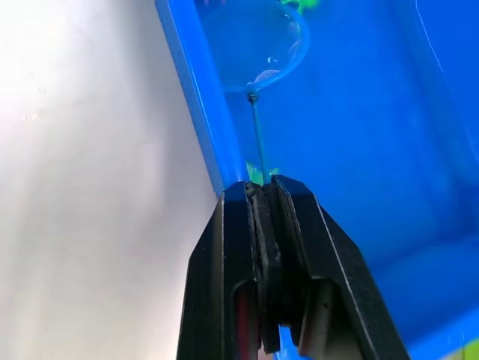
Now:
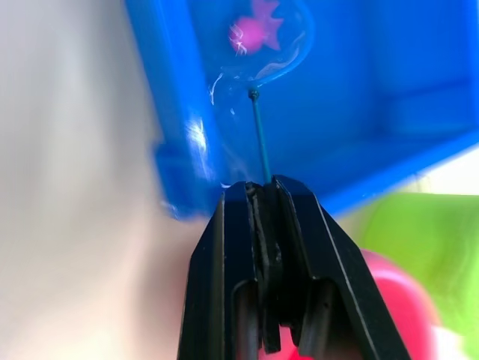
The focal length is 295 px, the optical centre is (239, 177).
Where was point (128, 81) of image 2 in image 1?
[201, 203]
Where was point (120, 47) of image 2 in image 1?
[195, 175]
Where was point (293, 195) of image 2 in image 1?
on the gripper
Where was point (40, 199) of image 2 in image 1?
[129, 316]
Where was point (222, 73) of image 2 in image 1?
hidden
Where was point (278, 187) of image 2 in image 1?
on the gripper
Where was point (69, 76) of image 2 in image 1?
[154, 205]
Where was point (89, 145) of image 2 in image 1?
[169, 264]
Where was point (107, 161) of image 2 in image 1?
[184, 277]
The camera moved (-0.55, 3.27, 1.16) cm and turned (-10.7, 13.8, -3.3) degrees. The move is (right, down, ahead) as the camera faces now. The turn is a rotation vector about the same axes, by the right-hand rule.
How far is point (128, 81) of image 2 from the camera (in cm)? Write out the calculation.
Match in image 1: (201, 203)
Lens distortion: small
Without the rotation = (201, 203) rotated by (10.7, -13.8, 3.3) degrees = (125, 143)
Shift in y = 143 − 81 = 62 px
Pixels from centre = 143 − 177 = -34 px
Depth = (focal length × move down − pixels from centre × move ahead) / shift = (295 × 3.27 − (-34) × 1.16) / 62 = (964.65 − (-39.44)) / 62 = 1004.09 / 62 = 16.2 cm
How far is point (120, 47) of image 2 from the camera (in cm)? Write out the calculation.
Match in image 1: (195, 175)
Lens distortion: small
Without the rotation = (195, 175) rotated by (10.7, -13.8, 3.3) degrees = (118, 112)
Shift in y = 112 − 47 = 65 px
Pixels from centre = 112 − 177 = -65 px
Depth = (focal length × move down − pixels from centre × move ahead) / shift = (295 × 3.27 − (-65) × 1.16) / 65 = (964.65 − (-75.4)) / 65 = 1040.05 / 65 = 16.0 cm
